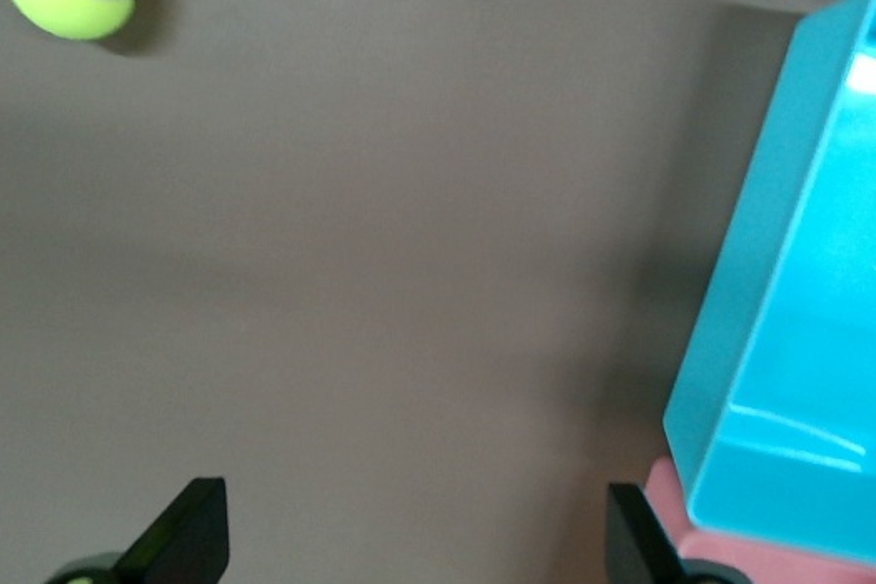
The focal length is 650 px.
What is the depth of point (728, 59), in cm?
41.2
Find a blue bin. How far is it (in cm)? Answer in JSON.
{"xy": [860, 327], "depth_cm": 45.7}
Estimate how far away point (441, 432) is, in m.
0.488
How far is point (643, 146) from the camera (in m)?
0.428
